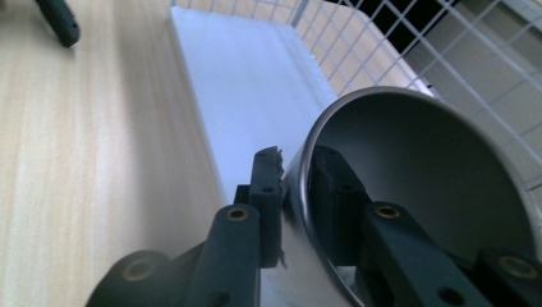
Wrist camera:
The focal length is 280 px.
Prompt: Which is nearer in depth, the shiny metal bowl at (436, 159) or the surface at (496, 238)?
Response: The surface at (496, 238)

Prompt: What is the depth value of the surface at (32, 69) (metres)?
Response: Around 0.202 metres

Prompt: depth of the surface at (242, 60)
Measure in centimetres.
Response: Around 27.6 centimetres

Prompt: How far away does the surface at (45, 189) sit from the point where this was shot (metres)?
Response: Around 0.160 metres

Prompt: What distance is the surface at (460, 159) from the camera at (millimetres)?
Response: Around 148 millimetres

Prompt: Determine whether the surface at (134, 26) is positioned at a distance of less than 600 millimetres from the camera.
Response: Yes

